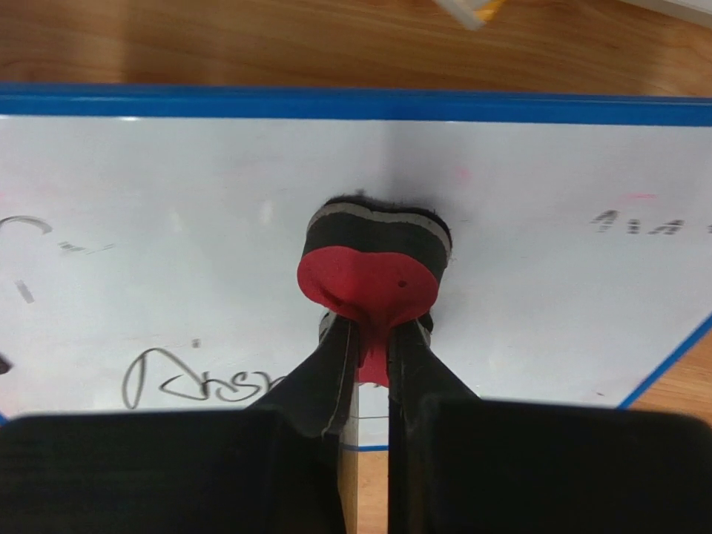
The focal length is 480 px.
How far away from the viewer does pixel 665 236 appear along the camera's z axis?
14.5 cm

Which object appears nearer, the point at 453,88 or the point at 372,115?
the point at 372,115

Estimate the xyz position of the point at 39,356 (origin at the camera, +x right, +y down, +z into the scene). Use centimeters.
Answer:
(-11.7, 3.3, 18.0)

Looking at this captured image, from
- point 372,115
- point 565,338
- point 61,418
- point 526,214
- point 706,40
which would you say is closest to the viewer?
point 61,418

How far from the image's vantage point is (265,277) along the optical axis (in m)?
0.153

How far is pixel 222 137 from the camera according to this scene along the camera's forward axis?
0.395 ft

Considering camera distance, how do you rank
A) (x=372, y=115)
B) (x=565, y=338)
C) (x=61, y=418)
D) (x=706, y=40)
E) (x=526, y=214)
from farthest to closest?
(x=706, y=40) > (x=565, y=338) > (x=526, y=214) > (x=372, y=115) > (x=61, y=418)

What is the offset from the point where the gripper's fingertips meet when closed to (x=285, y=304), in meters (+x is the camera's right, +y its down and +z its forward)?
(-0.028, -0.004, 0.012)

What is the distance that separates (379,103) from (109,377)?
15.0cm

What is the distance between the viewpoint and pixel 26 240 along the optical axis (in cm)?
14.1

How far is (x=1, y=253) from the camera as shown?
0.144 metres

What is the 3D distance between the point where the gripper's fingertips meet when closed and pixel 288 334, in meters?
0.037

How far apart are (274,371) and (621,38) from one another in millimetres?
212

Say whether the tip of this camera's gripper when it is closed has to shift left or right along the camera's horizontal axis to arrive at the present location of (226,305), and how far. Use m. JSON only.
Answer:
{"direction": "left", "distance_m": 0.048}

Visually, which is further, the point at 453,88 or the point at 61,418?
the point at 453,88

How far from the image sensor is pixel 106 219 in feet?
0.448

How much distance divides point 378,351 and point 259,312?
0.058 m

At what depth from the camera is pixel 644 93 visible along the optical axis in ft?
0.722

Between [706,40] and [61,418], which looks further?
[706,40]

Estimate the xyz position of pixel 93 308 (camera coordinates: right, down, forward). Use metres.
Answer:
(-0.087, 0.014, 0.162)

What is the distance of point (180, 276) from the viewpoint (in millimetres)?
153

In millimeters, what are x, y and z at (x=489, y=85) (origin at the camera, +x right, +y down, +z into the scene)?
(63, -85, 222)

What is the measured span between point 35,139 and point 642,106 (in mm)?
151

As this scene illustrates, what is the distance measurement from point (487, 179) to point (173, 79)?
168mm

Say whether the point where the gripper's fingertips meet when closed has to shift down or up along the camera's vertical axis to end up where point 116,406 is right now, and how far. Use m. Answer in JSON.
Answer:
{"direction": "down", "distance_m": 0.042}

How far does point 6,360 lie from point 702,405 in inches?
14.01

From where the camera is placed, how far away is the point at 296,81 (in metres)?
0.225
